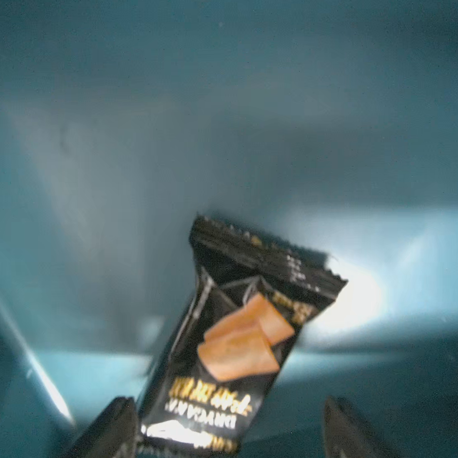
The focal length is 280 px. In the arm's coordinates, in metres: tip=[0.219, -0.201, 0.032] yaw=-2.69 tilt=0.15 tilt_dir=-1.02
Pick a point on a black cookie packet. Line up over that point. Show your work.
Black cookie packet: pixel (259, 293)
Going straight down, the gripper lands at: (219, 374)
Error right in the picture ≈ 0.014 m
Error up in the picture ≈ 0.032 m
Picture right, in the arm's axes = (cos(yaw), sin(yaw)) = (cos(-2.69), sin(-2.69)) = (-0.900, -0.436)
Picture up, in the arm's axes = (-sin(yaw), cos(yaw)) = (0.436, -0.900)
Move = error right × picture right + error up × picture up = 0.014 × (-0.900, -0.436) + 0.032 × (0.436, -0.900) = (0.001, -0.035) m
New position = tip + move = (0.219, -0.201) + (0.001, -0.035) = (0.220, -0.236) m
Distance to move = √(0.001² + (-0.035)²) = 0.035 m
Lined up before the move (within 0.02 m)? 0.035 ≥ 0.02, so no
